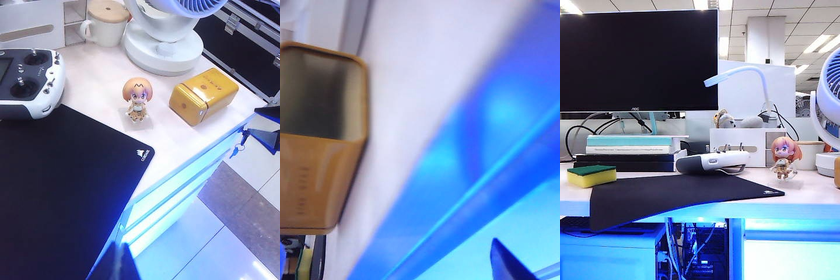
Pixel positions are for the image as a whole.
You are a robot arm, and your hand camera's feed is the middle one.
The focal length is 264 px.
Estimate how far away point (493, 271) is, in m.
0.089
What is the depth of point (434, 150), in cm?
7.1
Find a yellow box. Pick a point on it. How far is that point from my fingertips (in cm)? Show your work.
Where the fingertips would meet: at (385, 242), depth ≈ 9.6 cm
Yellow box: at (308, 136), depth ≈ 14.0 cm
Forward = object depth − fingertip depth = 14.0 − 9.6 = 4.4 cm
Right of the fingertips ≈ -4.5 cm
Down from the fingertips ≈ -3.8 cm
Straight-line distance = √(forward² + right² + down²) = √(4.4² + (-4.5)² + (-3.8)²) = 7.4 cm
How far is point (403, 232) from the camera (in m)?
0.111
